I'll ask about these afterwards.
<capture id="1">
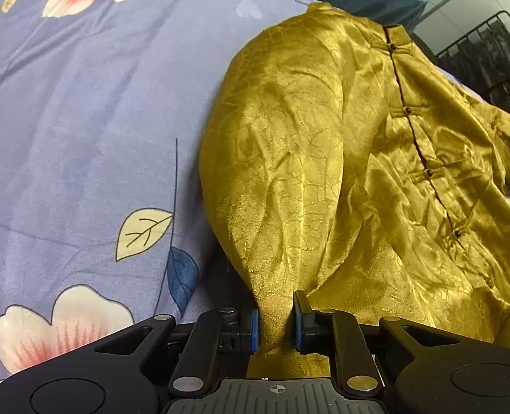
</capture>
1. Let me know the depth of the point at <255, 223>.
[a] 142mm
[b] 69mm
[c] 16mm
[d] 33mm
a
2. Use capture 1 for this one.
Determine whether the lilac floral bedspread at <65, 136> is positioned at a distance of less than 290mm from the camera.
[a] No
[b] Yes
b
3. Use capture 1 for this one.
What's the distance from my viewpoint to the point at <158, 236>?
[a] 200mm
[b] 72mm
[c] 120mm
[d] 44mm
a
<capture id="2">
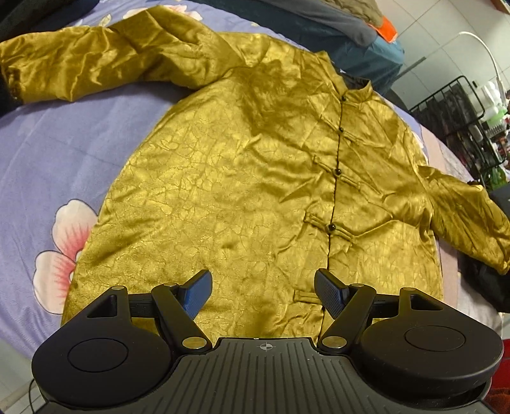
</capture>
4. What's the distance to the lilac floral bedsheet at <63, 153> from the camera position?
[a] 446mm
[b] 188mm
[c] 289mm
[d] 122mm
b
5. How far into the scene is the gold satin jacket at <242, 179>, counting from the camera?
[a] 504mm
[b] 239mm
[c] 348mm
b
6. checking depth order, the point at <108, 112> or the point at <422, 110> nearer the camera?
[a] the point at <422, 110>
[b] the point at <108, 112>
b
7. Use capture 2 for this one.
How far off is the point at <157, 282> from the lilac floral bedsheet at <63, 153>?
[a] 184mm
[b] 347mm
a
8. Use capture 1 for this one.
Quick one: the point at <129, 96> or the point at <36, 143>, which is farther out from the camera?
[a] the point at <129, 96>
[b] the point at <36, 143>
a
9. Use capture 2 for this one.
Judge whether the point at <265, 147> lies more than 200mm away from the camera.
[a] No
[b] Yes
b
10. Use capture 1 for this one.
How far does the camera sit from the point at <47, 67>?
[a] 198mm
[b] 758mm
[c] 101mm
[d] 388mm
a
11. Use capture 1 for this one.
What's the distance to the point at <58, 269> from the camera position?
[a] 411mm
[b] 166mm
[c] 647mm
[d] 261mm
b
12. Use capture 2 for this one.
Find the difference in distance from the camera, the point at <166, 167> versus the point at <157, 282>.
27mm
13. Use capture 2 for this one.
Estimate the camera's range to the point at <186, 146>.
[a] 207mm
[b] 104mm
a
